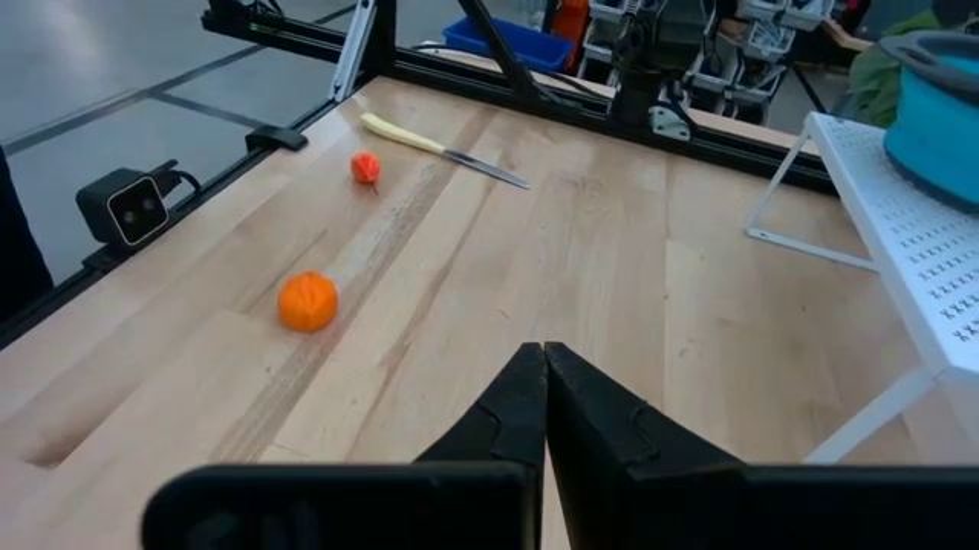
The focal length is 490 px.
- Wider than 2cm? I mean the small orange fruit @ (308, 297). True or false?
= True.
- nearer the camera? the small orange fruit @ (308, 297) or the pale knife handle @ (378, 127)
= small orange fruit
